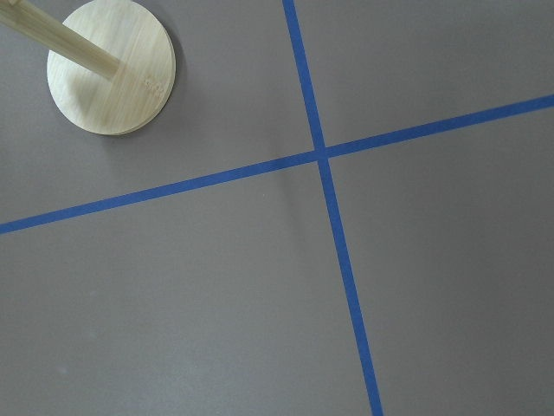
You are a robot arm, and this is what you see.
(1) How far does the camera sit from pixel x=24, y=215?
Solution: 41.2 cm
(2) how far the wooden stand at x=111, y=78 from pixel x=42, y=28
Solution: 10.1 cm
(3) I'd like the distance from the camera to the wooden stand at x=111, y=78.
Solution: 37.8 cm
